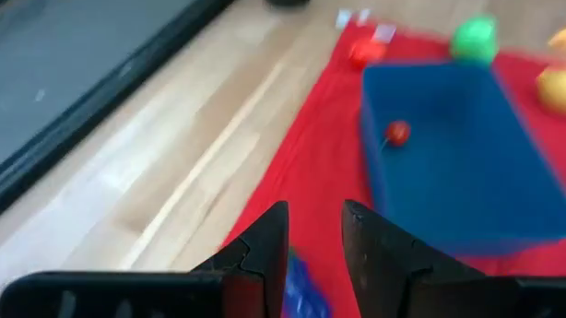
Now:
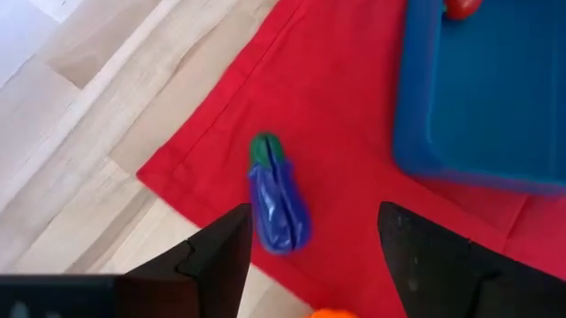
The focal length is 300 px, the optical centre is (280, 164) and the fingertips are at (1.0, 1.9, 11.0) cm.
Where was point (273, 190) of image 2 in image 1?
[297, 284]
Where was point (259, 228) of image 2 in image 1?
out of view
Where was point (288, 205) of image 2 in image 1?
[310, 296]
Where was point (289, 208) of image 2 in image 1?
[312, 297]
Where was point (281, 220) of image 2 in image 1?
[308, 309]
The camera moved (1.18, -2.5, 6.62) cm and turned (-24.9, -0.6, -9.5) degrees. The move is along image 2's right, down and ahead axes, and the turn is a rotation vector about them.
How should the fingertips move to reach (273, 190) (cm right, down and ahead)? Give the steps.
Same point in image 1: (297, 284)
Lens distortion: small
With the camera's turn undone = (297, 284) rotated by (24.9, 0.6, 9.5) degrees = (291, 150)
Shift in y = 150 - 190 = -40 px
Pixels from centre = 150 - 164 = -14 px
Depth = (focal length * move down - pixels from centre * move ahead) / shift = (300 * (-2.5) - (-14) * 6.62) / (-40) = (-750 - (-92.68)) / (-40) = -657.32 / (-40) = 16.4 cm
Right of the camera = (x - centre x) * depth / focal length = (273 - 280) * 16.4 / 300 = -0.4 cm
Down from the camera = (y - centre y) * depth / focal length = (190 - 164) * 16.4 / 300 = 1.4 cm
From the fingertips = (right, down, depth) - fingertips = (-0.4, 1.4, 16.4) - (1.0, 1.9, 11.0) = (-1.4, -0.5, 5.4) cm
Is that point where the fingertips would close? no
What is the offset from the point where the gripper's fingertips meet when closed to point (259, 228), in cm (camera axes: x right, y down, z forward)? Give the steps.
Same point in image 1: out of view, so can't triangulate
Depth by eye: about 16.8 cm
Right of the camera = (x - centre x) * depth / focal length = (259 - 280) * 16.8 / 300 = -1.2 cm
Down from the camera = (y - centre y) * depth / focal length = (228 - 164) * 16.8 / 300 = 3.6 cm
From the fingertips = (right, down, depth) - fingertips = (-1.2, 3.6, 16.8) - (1.0, 1.9, 11.0) = (-2.2, 1.7, 5.8) cm
Is that point where the fingertips would close? no
